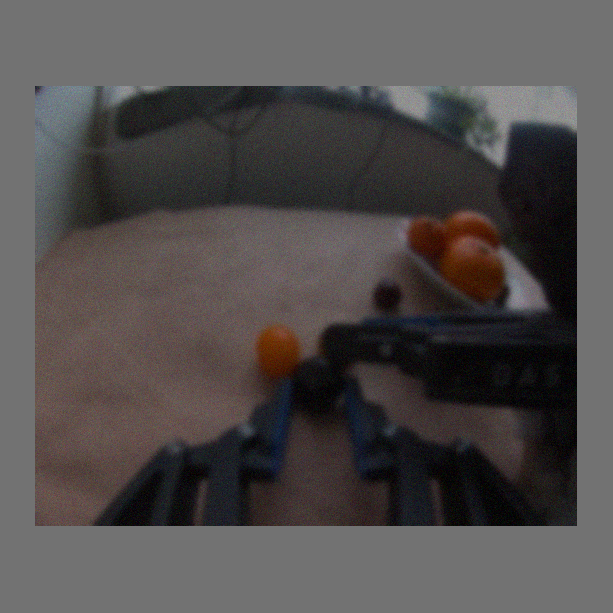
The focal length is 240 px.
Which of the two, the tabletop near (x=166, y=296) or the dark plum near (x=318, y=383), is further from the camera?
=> tabletop
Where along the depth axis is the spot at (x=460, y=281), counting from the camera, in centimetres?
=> 18.5
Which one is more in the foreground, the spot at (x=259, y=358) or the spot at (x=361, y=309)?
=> spot at (x=259, y=358)
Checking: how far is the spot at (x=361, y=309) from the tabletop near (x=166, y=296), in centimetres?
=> 15.0
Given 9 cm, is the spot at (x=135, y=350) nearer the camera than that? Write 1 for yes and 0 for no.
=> 0
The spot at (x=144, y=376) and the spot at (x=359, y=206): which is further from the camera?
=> spot at (x=359, y=206)
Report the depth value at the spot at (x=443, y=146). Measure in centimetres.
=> 39.5
